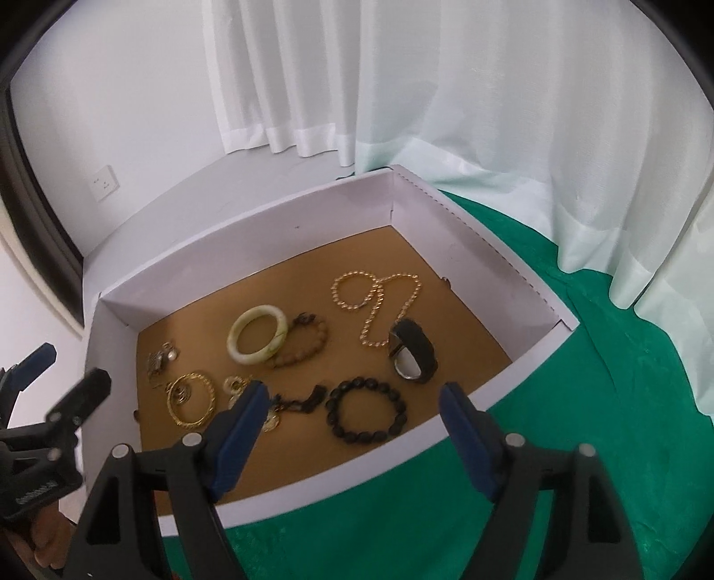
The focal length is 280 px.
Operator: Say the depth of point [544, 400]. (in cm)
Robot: about 24.0 centimetres
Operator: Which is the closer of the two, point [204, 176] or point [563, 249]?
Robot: point [563, 249]
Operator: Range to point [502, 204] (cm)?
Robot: about 41.6 centimetres
